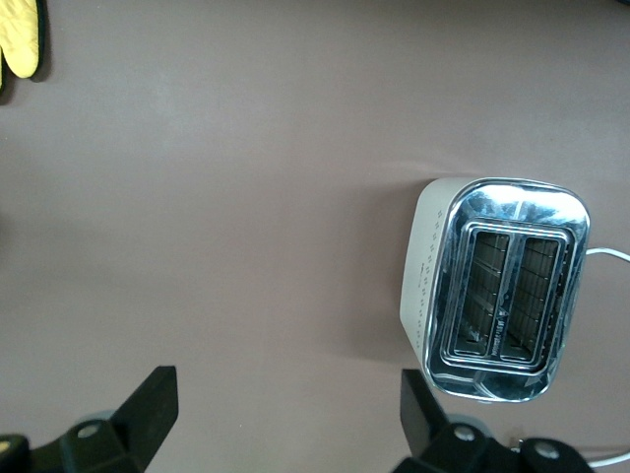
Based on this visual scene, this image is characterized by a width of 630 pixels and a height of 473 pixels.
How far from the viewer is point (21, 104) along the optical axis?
1.874 feet

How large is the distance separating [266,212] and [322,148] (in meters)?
0.128

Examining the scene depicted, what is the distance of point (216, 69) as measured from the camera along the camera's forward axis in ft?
1.811

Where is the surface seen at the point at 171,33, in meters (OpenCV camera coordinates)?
(-0.211, -0.297, 0.547)

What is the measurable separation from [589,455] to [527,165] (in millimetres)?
492

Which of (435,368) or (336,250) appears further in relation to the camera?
(336,250)

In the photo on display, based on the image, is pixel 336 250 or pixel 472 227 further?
pixel 336 250

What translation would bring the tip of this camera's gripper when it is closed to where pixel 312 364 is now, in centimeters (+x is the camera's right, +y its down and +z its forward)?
(0.3, 14.5, 45.5)

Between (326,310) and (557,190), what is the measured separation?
1.172 feet

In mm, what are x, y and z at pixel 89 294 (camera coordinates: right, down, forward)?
(-372, 91, 615)

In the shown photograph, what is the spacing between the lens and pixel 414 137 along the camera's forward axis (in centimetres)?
55.6

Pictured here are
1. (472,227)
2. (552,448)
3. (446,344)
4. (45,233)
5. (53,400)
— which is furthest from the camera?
(53,400)

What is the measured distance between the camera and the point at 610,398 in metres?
0.606

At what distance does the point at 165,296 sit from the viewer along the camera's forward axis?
610mm

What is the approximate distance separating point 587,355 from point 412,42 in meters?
0.549

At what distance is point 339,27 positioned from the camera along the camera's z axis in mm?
536

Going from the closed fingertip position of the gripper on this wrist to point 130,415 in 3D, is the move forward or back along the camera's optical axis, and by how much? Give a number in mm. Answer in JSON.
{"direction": "back", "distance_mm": 51}

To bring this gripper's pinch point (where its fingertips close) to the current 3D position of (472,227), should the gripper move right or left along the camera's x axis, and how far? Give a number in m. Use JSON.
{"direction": "right", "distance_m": 0.171}

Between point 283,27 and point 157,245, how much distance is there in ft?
1.236

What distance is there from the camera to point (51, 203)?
1.947ft

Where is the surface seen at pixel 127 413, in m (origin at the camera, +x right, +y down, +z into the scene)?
(-0.058, 0.053, 0.115)

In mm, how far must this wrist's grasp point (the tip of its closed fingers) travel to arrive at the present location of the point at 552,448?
99

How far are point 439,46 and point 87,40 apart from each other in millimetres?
511

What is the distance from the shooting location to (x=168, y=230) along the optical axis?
23.33 inches

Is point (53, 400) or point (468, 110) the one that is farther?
point (53, 400)

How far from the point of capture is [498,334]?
41.5cm

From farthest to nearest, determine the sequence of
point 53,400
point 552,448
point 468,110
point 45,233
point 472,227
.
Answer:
point 53,400, point 45,233, point 468,110, point 472,227, point 552,448
